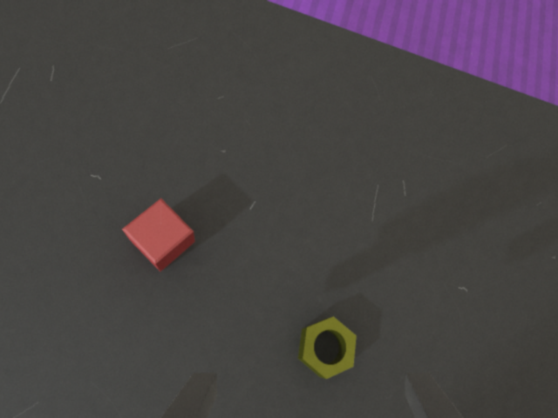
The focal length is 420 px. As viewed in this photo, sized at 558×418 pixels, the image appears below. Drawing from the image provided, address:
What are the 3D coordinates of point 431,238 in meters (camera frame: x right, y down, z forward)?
(0.091, 0.017, 0.250)

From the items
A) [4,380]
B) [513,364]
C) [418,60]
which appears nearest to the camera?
[4,380]

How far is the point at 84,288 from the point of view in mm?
213

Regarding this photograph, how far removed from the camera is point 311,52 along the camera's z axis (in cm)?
27.8

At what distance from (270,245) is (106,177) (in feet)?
0.312

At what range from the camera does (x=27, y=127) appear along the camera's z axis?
23.5cm

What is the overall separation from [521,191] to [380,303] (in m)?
0.127

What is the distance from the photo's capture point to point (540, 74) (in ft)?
3.997

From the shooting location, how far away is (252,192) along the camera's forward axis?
242mm

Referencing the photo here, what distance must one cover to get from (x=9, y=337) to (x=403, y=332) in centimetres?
19.4

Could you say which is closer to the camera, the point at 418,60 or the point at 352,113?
the point at 352,113

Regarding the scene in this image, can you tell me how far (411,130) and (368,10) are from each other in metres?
1.067

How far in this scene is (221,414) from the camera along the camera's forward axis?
0.671 feet

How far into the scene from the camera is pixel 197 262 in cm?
22.5

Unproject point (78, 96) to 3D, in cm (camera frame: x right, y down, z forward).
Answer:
(-11.2, -6.3, 24.5)

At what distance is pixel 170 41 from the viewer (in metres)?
0.265
